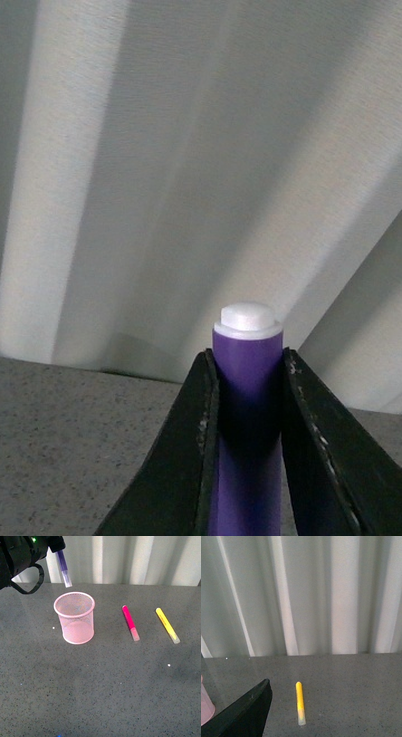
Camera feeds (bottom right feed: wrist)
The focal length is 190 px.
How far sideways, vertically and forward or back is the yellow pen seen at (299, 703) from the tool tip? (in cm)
8.1 centimetres to the left; 28.6 centimetres down; 24.6 centimetres forward.

